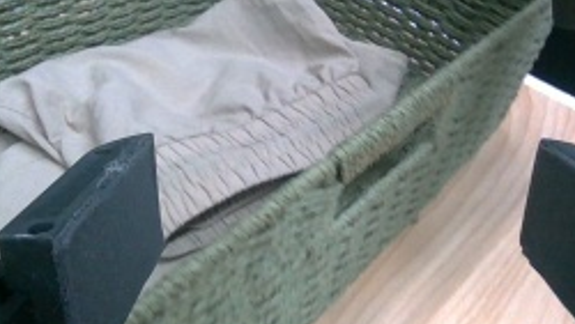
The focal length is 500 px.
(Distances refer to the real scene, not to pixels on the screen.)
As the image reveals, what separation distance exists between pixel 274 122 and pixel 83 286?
242mm

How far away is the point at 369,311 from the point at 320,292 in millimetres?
41

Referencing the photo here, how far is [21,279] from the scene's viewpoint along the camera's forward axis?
6.4 cm

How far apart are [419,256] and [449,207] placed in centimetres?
4.7

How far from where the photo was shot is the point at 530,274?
0.29 metres

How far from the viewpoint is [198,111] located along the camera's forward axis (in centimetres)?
33.3

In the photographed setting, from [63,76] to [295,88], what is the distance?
14.8 cm

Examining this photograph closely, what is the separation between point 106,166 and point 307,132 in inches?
8.92

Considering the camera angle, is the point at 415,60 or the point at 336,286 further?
the point at 415,60

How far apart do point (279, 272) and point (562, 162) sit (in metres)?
0.12

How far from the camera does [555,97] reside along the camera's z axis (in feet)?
1.37

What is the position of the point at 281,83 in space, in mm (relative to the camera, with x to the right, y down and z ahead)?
(-4, -53, 340)

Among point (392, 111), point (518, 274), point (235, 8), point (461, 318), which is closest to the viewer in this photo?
point (392, 111)

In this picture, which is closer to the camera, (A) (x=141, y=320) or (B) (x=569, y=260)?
(B) (x=569, y=260)

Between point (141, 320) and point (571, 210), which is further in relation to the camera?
point (141, 320)

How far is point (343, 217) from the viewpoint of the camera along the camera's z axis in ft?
0.71

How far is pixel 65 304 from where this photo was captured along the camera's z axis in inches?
2.53

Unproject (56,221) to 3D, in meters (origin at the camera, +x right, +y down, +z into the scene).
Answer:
(-0.030, 0.008, 0.066)

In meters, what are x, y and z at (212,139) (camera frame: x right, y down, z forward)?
(-0.042, -0.013, 0.283)

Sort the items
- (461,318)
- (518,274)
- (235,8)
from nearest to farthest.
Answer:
(461,318) → (518,274) → (235,8)

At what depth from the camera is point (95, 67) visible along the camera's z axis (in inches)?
13.16

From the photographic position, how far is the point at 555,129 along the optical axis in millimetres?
388

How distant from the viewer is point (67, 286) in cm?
6.4
